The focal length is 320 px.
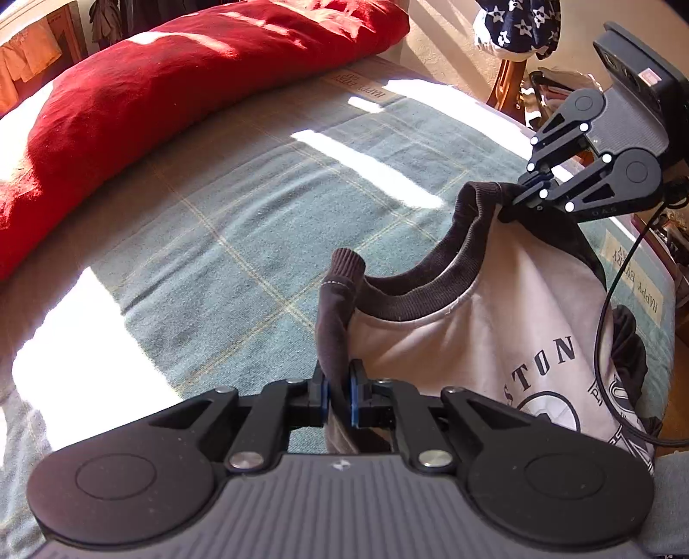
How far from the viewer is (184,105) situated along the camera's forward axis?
0.374m

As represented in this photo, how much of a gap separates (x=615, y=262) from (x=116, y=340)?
0.640 metres

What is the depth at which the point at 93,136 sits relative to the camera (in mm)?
298

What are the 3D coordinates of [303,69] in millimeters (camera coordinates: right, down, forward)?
(-70, -413, 493)

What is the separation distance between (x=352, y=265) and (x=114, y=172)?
407mm

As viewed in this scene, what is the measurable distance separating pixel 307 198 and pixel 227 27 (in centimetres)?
44.9

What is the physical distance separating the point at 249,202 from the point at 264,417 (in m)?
0.314

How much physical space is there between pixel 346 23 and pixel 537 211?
61.2 centimetres

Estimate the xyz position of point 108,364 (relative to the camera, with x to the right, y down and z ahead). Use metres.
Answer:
(-0.225, 0.072, 0.245)

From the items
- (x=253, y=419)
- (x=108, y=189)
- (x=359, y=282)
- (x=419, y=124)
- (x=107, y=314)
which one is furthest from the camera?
(x=419, y=124)

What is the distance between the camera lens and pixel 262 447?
0.206 feet

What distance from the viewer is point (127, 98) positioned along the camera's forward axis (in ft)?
1.037

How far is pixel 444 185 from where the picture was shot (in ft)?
1.259

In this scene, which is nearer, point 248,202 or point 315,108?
point 248,202

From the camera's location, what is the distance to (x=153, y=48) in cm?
36.8

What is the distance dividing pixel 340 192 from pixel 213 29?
1.516ft

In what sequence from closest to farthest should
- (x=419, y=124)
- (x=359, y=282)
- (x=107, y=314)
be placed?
(x=359, y=282), (x=107, y=314), (x=419, y=124)

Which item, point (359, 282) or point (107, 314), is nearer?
point (359, 282)

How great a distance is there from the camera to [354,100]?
1.619 feet

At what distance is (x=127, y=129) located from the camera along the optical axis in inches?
12.93

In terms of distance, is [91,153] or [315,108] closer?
[91,153]

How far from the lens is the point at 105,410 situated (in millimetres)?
222

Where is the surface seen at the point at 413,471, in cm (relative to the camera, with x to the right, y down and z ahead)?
(1.5, 3.7, 5.7)
